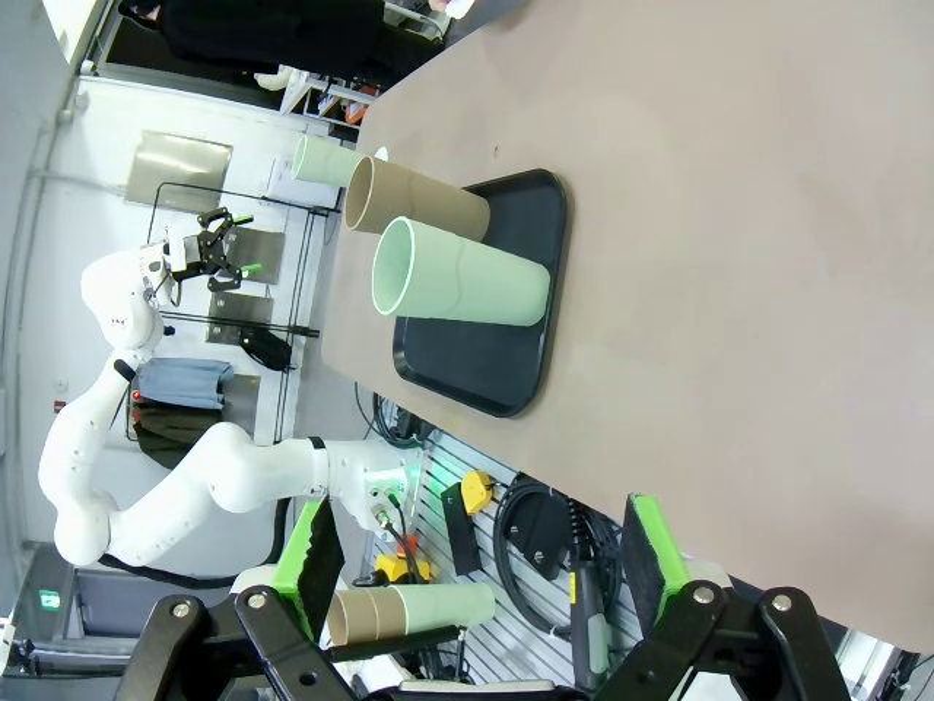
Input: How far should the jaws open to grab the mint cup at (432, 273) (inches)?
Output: 2.8
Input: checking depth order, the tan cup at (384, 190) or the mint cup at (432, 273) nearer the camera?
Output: mint cup
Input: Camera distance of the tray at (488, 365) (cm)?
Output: 59.3
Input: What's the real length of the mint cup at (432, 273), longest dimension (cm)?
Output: 16.9
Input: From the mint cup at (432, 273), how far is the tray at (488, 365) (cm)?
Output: 18.7
